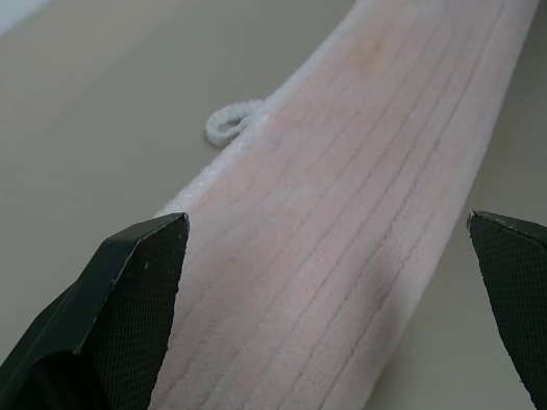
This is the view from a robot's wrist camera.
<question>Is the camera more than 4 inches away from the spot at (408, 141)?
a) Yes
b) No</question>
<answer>a)</answer>
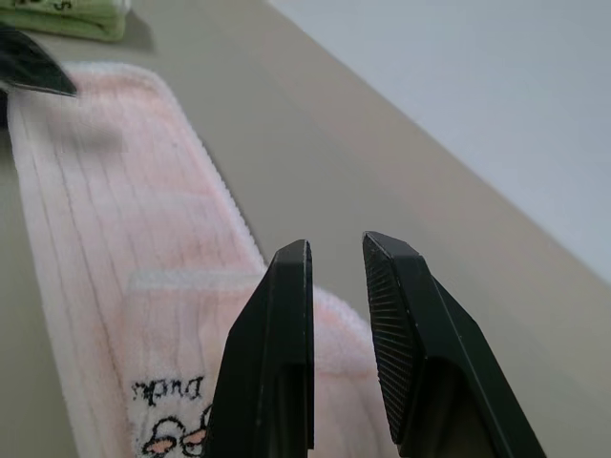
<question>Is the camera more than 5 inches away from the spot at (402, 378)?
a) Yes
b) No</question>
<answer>b)</answer>
